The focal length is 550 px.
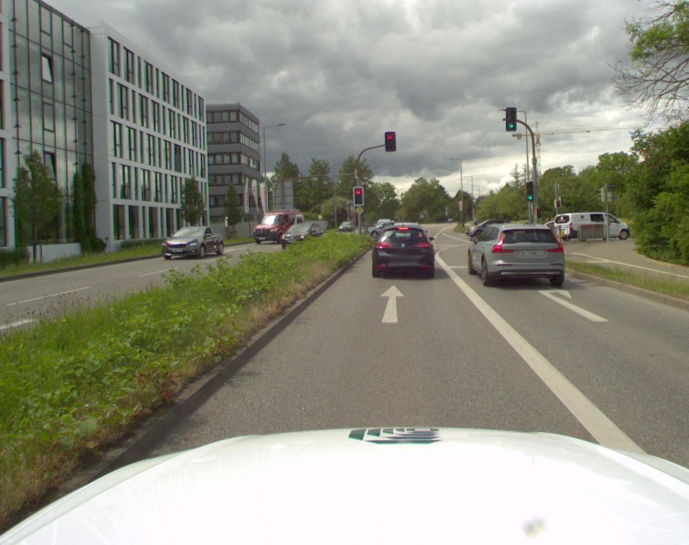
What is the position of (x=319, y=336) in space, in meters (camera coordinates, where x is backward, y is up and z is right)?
(-7.70, -0.84, -0.31)

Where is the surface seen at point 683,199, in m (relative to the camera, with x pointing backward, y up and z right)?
(-18.09, 2.47, 11.78)

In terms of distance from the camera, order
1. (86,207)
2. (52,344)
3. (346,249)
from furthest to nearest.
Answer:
(86,207), (346,249), (52,344)

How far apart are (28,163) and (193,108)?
38642 mm

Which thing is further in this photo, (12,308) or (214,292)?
(12,308)

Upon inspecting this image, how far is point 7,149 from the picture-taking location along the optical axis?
34.9m

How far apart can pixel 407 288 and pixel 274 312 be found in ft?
16.6

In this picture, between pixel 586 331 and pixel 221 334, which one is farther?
pixel 586 331

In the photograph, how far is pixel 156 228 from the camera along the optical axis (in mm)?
56402

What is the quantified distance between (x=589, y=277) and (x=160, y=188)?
51.1 m

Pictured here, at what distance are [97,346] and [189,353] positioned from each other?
34.3 inches

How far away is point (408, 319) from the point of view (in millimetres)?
8837

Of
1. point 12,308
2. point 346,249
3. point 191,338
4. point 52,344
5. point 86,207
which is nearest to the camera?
point 52,344

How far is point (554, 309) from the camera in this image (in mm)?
9334

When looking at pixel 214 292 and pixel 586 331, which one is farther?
pixel 214 292

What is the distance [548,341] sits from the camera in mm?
6933

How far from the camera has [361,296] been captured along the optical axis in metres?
11.6

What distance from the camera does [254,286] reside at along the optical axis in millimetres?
8751

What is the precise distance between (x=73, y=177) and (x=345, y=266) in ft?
114

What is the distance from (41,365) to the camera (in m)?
4.64

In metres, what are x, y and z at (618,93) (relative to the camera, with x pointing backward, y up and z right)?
(-19.74, 6.70, 10.50)

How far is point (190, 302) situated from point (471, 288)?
22.7 feet

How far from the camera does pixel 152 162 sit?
2201 inches
